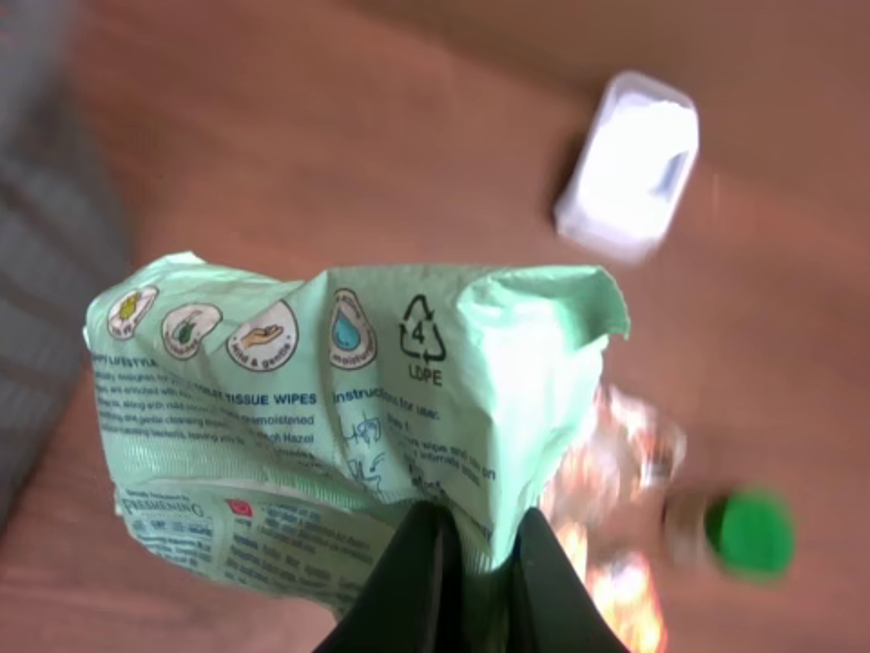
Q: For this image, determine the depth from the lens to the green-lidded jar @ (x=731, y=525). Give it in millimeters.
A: 446 millimeters.
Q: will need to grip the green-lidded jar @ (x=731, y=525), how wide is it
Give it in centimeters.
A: 6.1 centimeters.
